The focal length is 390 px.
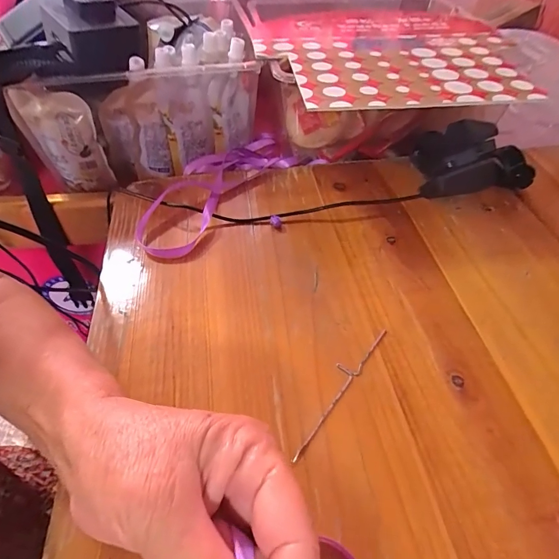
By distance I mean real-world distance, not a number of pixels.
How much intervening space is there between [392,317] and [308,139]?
265 mm

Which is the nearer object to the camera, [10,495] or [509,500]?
[509,500]

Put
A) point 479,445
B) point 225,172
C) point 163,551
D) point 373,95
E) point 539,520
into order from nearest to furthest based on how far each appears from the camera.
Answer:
point 163,551 → point 539,520 → point 479,445 → point 373,95 → point 225,172

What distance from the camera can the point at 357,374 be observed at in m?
0.28

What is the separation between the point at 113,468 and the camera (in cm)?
13.2

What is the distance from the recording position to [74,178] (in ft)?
1.61

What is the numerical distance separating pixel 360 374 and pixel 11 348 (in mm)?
226

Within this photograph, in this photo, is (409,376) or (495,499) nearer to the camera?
(495,499)

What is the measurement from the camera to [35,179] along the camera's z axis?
17.42 inches

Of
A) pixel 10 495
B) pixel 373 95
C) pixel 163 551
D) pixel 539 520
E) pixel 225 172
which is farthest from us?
pixel 225 172

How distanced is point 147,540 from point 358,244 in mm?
307

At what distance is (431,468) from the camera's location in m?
0.23

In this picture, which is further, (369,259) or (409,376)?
(369,259)

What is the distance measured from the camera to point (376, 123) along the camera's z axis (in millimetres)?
475

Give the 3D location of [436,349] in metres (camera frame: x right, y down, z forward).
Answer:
(0.118, 0.054, 0.291)

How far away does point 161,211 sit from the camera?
0.41 meters

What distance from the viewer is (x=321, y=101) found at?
0.35 metres

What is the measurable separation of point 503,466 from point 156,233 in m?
0.34

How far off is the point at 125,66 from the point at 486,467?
479 millimetres

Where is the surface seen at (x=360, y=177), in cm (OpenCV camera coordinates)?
(9.3, -11.6, 44.9)

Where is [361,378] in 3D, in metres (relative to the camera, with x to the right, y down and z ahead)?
(0.059, 0.071, 0.275)

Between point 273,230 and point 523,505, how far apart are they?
0.935 ft

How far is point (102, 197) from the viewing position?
18.01 inches
